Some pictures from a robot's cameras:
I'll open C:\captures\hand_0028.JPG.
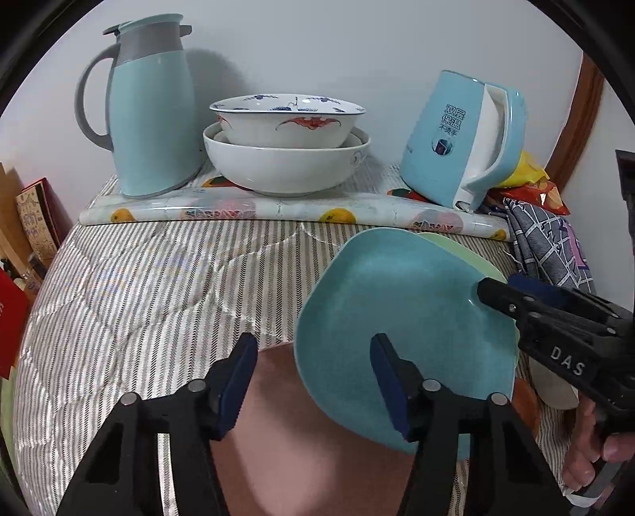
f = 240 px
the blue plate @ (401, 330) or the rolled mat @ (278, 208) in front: blue plate
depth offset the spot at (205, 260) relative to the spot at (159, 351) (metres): 0.057
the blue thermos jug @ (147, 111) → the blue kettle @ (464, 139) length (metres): 0.380
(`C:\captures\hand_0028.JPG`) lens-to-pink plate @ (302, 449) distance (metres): 0.123
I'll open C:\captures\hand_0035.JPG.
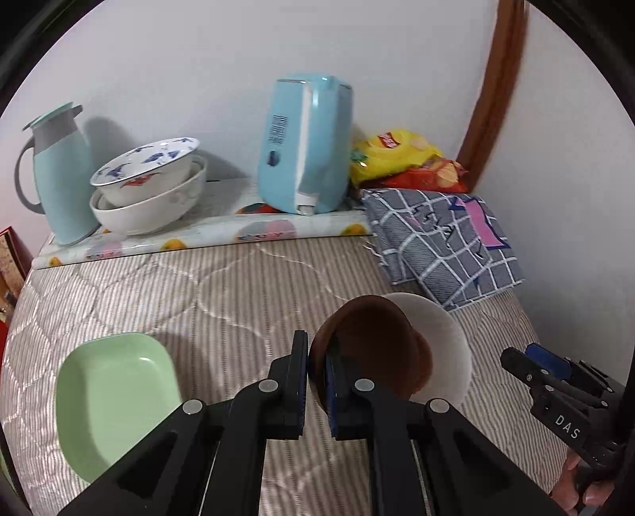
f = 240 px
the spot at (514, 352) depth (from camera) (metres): 0.138
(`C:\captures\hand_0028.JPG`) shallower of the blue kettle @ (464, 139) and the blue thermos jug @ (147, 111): blue thermos jug
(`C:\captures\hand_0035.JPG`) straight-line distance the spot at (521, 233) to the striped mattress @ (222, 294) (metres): 0.602
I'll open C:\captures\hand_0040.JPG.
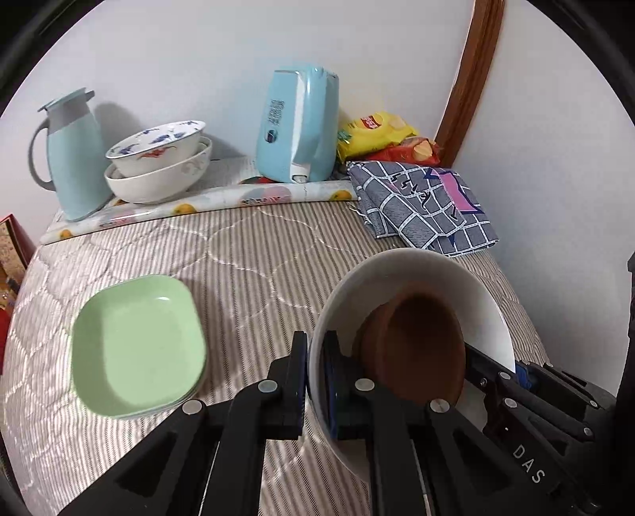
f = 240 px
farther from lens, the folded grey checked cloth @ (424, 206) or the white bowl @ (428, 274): folded grey checked cloth
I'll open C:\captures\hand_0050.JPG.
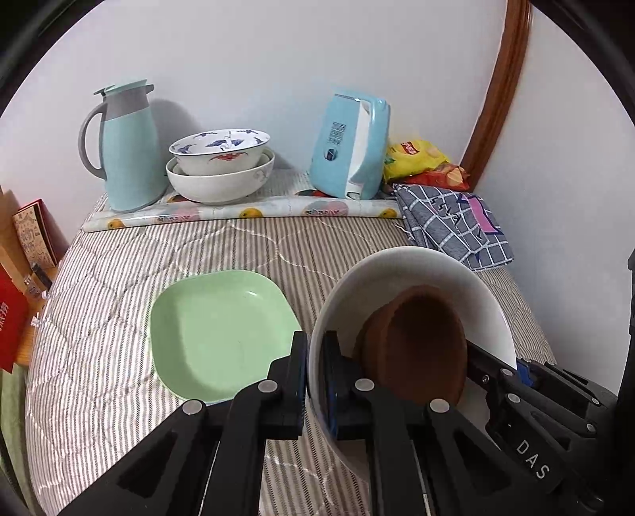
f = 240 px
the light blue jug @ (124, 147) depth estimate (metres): 0.271
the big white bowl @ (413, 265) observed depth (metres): 0.126
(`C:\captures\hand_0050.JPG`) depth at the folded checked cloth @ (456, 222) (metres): 0.421
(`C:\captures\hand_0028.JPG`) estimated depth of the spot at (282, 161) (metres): 0.195
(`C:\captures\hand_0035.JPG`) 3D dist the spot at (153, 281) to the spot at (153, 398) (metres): 0.153
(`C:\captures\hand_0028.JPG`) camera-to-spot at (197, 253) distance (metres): 0.215
